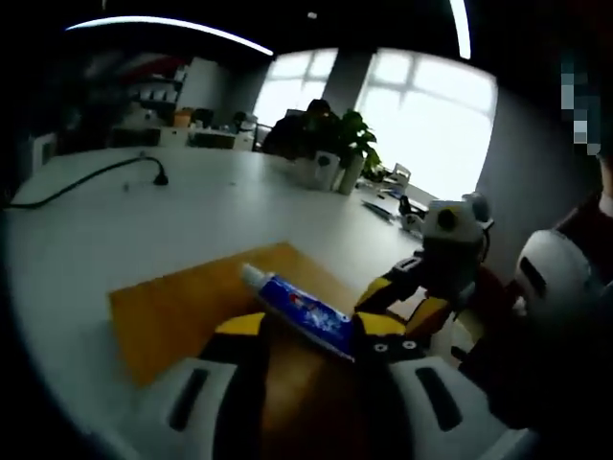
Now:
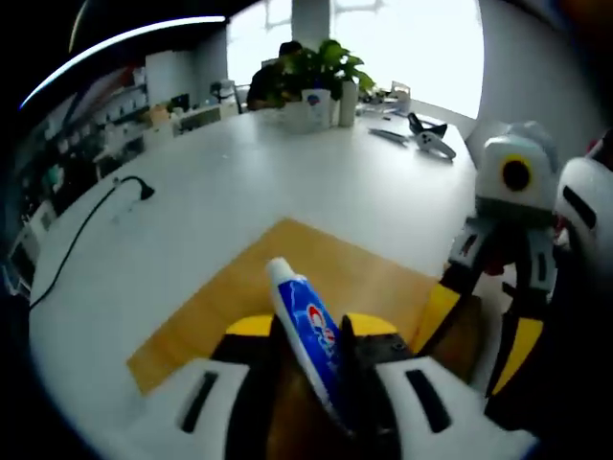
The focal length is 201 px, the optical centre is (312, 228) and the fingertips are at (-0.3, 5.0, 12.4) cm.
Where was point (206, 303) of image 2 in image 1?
[203, 277]
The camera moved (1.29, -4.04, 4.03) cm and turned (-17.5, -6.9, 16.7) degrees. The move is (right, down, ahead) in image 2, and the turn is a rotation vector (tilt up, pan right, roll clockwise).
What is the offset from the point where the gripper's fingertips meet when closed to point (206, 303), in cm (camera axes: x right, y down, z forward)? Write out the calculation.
In image 1: (203, 277)
Lens distortion: large, but it has little effect on this depth
With the camera's turn undone = (203, 277) rotated by (17.5, 6.9, -16.7) degrees = (245, 238)
Shift in y = 238 - 303 = -65 px
Pixels from centre = 238 - 228 = 10 px
Depth = (focal length * move down - pixels from centre * move ahead) / shift = (201 * (-4.04) - 10 * 4.03) / (-65) = (-812.04 - 40.3) / (-65) = -852.34 / (-65) = 13.1 cm
Right of the camera ~ -8.1 cm
Down from the camera ~ 5.8 cm
From the fingertips = (right, down, depth) - fingertips = (-8.1, 5.8, 13.1) - (-0.3, 5.0, 12.4) = (-7.8, 0.8, 0.7) cm
Would closing now pinch that exact spot? no
